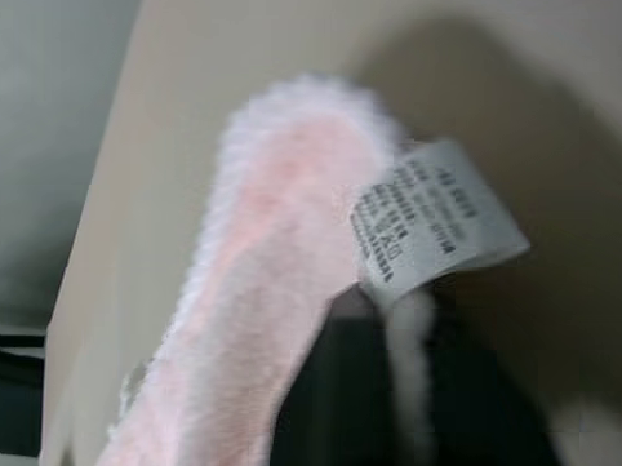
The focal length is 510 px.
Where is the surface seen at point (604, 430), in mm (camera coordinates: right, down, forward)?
(47, 32, 79)

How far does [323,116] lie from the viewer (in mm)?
111

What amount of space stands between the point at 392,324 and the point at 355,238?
0.020 metres

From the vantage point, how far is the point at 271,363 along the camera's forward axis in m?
0.108

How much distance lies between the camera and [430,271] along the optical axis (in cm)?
7.3

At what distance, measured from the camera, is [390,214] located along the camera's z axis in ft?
0.268

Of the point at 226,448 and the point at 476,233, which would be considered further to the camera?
the point at 226,448

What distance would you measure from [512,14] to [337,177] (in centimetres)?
4.8

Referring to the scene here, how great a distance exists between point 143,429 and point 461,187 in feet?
0.527

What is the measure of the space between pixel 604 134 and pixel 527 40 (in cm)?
2.6

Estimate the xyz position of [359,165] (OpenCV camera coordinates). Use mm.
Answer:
(10, -13, 102)

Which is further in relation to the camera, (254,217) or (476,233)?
(254,217)

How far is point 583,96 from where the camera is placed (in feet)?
0.286

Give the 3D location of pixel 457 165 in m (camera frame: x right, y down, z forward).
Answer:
(0.023, -0.011, 0.081)

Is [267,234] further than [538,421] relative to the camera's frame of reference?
Yes

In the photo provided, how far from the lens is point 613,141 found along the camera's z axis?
0.272 feet

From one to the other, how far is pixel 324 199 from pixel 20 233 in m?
0.943

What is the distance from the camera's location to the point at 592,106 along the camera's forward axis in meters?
0.086

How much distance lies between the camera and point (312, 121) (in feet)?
0.372

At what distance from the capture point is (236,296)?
12.0 cm

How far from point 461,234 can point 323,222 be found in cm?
4.3
